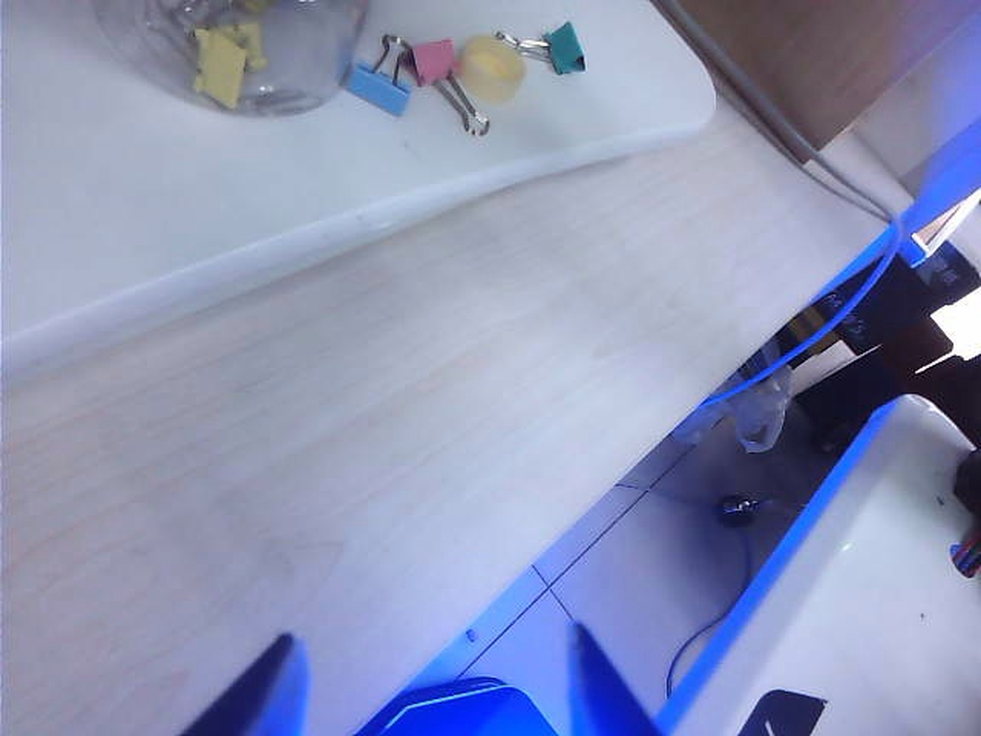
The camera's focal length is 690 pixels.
The blue clip near x=370, y=83 is the target. How far do I shift sideways and vertically to align in cm? Round it. Count left and up as positive. -> 5, 4
The pink clip near x=434, y=57 is the target. How far do I shift sideways and vertically to align in cm? Round it. Count left and up as positive. -> 3, 5
Distance from the jaw tips to the blue clip near x=370, y=83 along the approach axis in cm? Round it. -> 26
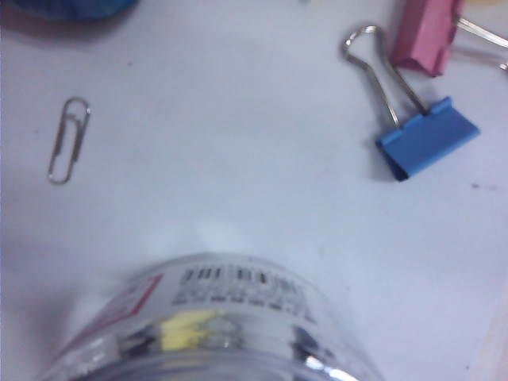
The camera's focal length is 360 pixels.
The blue clip near x=411, y=147 is the target. How far do I shift sideways and vertically to align in cm? Round it. Positive means left and up. -> -6, 4
The pink clip near x=427, y=29 is the target. How far do I shift sideways and vertically to align in cm? Round it. Use signs: + is left and up. -> -6, 7
Distance from the jaw tips to the blue clip near x=411, y=147 along the approach axis in cm? Round it. -> 4
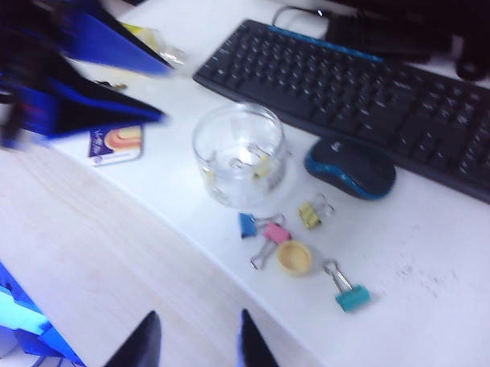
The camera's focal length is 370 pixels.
Distance from the jaw tips to the yellow clip near x=311, y=219 along the approach axis in cm? Round it. -> 24
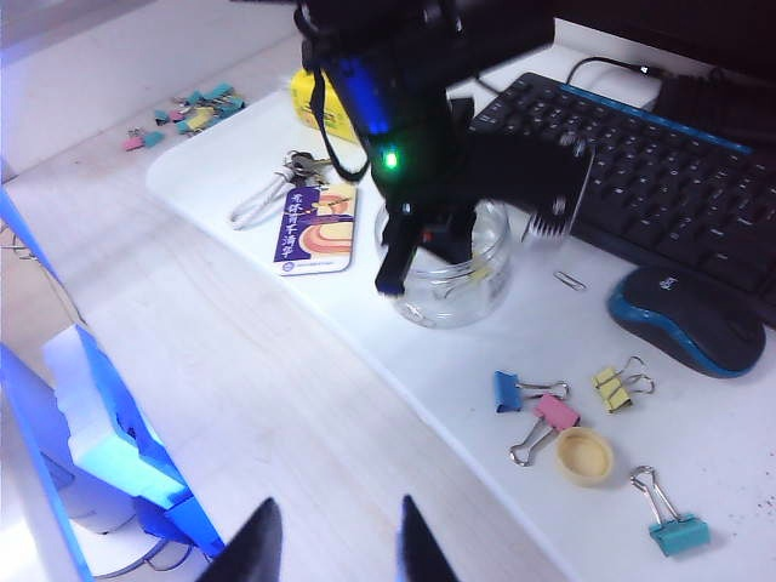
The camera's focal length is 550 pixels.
Distance from the jaw tips to the mouse along the approach axis in cm? Round it. -> 23
